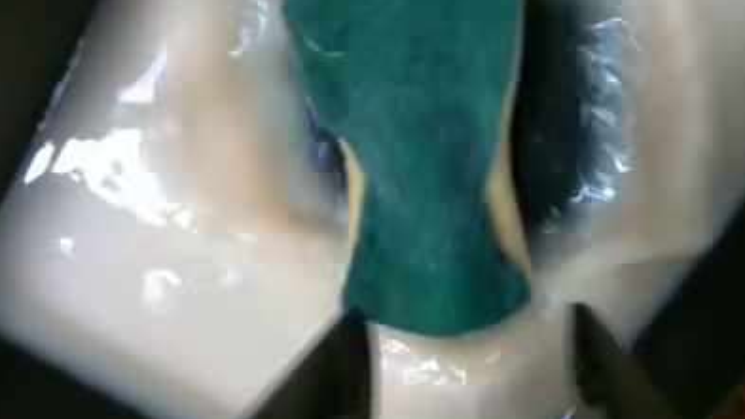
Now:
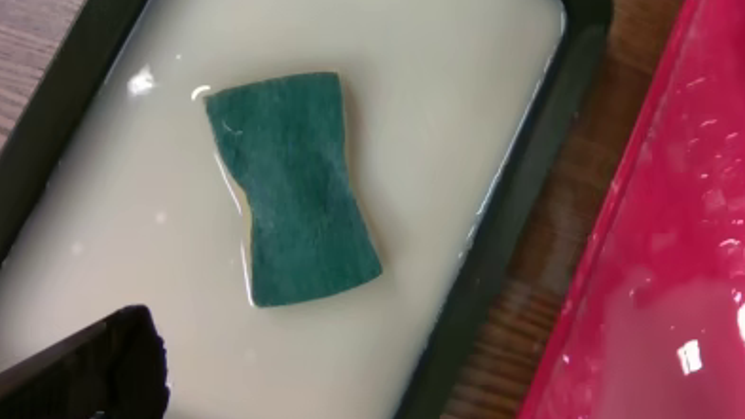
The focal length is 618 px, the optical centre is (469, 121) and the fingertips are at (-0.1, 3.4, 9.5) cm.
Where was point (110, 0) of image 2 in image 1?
out of view
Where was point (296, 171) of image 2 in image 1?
[421, 134]
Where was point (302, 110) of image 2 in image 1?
[445, 29]
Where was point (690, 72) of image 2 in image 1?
out of view
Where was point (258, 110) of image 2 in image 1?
[369, 20]
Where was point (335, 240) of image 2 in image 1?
[473, 250]
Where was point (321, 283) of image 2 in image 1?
[440, 314]
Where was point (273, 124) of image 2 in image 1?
[393, 47]
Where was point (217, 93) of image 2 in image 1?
out of view
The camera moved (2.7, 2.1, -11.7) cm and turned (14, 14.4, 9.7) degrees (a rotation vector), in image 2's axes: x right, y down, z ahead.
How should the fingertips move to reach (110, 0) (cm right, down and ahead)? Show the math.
Same point in image 1: out of view, so can't triangulate
Estimated depth ≈ 24.4 cm
Right of the camera = (x - centre x) · depth / focal length = (110 - 469) · 24.4 / 618 = -14.2 cm
Down from the camera = (y - centre y) · depth / focal length = (0 - 121) · 24.4 / 618 = -4.8 cm
Offset = (right, down, depth) - fingertips = (-14.2, -4.8, 24.4) - (-0.1, 3.4, 9.5) = (-14.1, -8.2, 14.9) cm
Between the fingers? no
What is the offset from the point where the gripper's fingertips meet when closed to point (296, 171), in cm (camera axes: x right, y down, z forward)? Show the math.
Same point in image 1: (421, 134)
Lens distortion: small
Corrected for the turn = (421, 134) rotated by (-14, -14.4, -9.7) degrees = (270, 317)
Shift in y = 317 - 171 = 146 px
Pixels from centre = 317 - 121 = 196 px
Depth = (focal length · move down - pixels from centre · move ahead) / shift = (618 · 2.1 - 196 · (-11.7)) / 146 = (1297.8 - (-2293.2)) / 146 = 3591 / 146 = 24.6 cm
Right of the camera = (x - centre x) · depth / focal length = (296 - 469) · 24.6 / 618 = -6.9 cm
Down from the camera = (y - centre y) · depth / focal length = (171 - 121) · 24.6 / 618 = 2.0 cm
Offset = (right, down, depth) - fingertips = (-6.9, 2.0, 24.6) - (-0.1, 3.4, 9.5) = (-6.8, -1.4, 15.1) cm
Between the fingers? no
